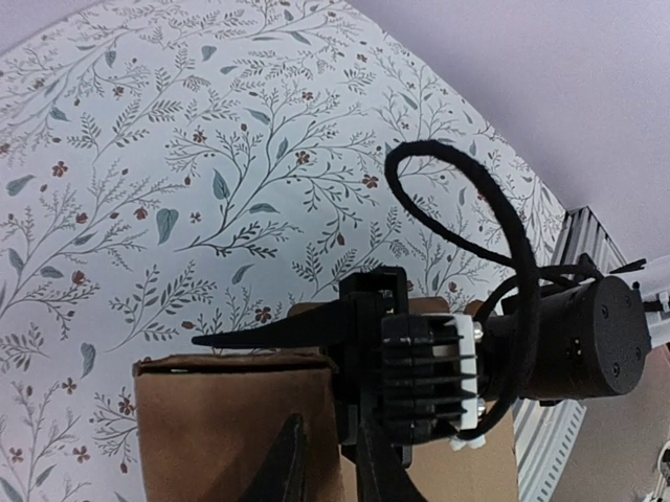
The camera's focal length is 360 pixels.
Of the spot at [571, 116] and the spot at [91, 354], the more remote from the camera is the spot at [571, 116].
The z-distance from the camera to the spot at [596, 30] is 0.34 m.
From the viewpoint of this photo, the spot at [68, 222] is 0.25 m away.
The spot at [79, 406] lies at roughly 0.21 m from the camera.
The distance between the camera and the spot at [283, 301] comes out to 0.30 m.
